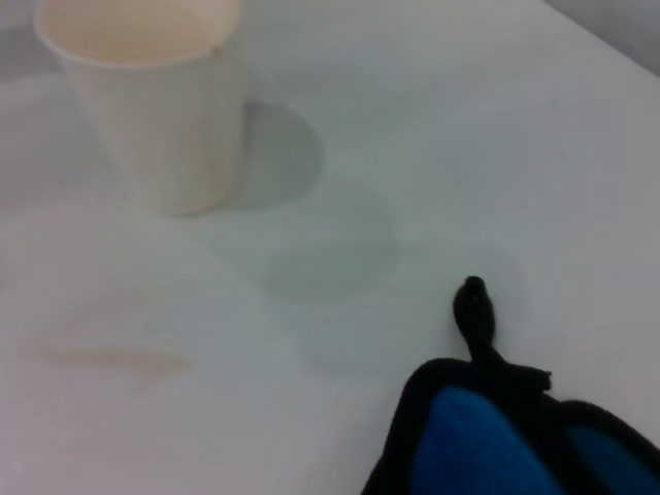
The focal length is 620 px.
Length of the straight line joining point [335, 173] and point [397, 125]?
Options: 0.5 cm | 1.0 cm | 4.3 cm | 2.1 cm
4.3 cm

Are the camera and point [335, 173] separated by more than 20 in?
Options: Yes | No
No

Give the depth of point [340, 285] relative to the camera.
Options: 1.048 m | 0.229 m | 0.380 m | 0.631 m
0.229 m

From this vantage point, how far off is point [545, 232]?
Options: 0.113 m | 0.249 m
0.249 m

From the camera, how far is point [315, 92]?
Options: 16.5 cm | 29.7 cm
29.7 cm

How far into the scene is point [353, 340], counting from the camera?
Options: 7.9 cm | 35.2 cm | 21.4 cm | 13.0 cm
21.4 cm

